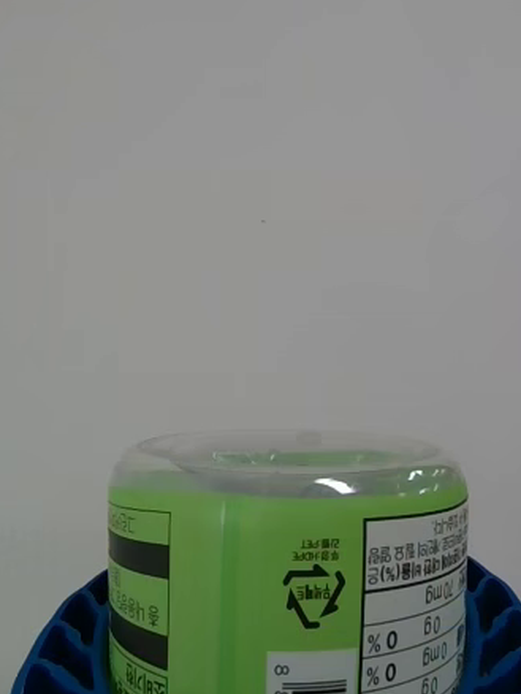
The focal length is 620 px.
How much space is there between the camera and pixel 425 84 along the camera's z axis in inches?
11.34

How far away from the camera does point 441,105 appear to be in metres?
0.288

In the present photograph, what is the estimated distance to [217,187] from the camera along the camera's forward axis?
0.782 feet

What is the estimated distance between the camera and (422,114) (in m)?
0.284

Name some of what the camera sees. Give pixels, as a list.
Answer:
- PET bottle [298,658]
